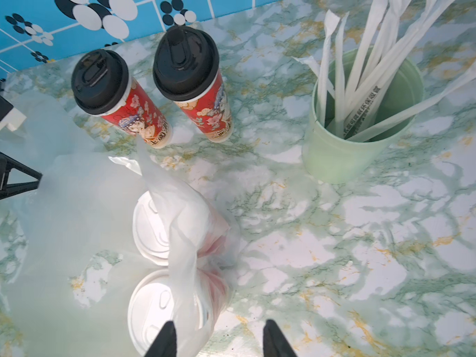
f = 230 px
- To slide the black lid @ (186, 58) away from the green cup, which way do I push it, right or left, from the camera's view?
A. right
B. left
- B.
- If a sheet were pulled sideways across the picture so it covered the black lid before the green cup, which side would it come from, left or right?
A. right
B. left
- B.
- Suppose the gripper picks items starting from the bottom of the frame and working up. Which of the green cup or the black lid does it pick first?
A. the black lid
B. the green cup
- B.
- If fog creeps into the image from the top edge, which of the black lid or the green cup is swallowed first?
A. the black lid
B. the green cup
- A.
